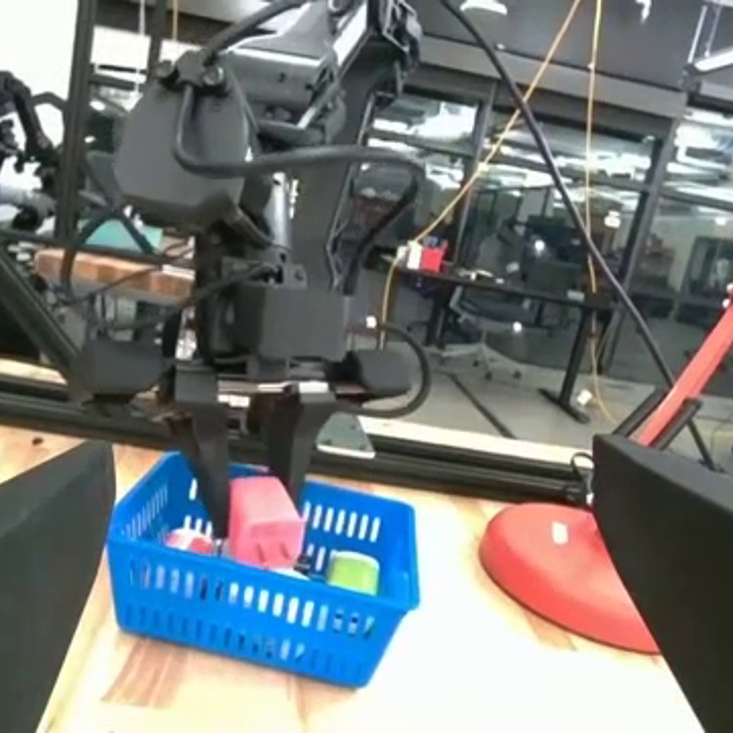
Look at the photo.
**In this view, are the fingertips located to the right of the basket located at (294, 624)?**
yes

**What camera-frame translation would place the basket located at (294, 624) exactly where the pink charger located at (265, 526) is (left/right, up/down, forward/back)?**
0.014 m to the left, 0.040 m up, 0.021 m forward

